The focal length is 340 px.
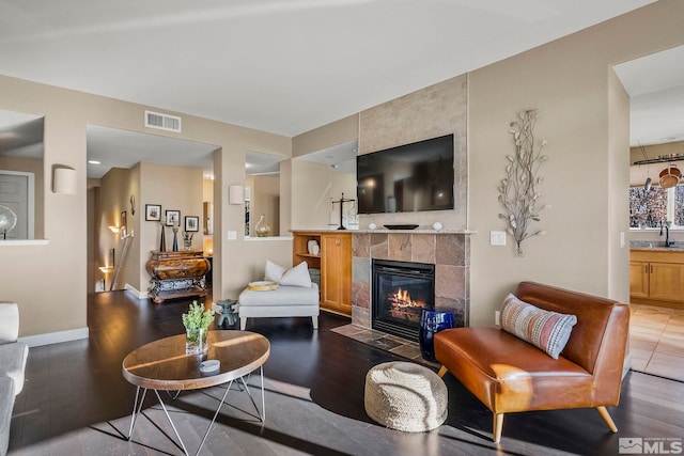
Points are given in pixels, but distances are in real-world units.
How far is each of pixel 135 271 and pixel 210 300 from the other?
164cm

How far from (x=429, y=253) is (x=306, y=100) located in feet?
7.52

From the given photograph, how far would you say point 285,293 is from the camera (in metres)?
4.05

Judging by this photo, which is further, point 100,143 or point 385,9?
point 100,143

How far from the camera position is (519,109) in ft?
9.80

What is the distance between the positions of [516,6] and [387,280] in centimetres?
286

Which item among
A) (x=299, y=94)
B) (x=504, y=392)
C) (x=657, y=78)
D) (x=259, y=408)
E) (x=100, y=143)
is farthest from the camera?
(x=100, y=143)

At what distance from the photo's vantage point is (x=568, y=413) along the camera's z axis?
7.31ft

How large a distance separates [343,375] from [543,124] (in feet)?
8.84

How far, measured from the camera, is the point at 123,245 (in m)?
7.00

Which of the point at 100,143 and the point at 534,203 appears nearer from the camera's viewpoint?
the point at 534,203

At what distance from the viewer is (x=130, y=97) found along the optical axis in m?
3.89

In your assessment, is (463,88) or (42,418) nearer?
(42,418)

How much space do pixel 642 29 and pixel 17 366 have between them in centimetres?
458

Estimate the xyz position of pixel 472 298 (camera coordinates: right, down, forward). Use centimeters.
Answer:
(127, 69, 327)

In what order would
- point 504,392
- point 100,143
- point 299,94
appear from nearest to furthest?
point 504,392 → point 299,94 → point 100,143

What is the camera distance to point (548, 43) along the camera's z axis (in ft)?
9.20

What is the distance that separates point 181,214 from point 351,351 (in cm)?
477

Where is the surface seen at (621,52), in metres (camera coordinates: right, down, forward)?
(2.05, -1.29, 2.47)

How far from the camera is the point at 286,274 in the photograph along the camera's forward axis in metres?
4.39

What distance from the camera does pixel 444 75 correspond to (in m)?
3.41

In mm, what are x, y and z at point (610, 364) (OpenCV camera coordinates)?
(1574, 801, 1970)

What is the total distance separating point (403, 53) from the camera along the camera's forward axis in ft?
9.77
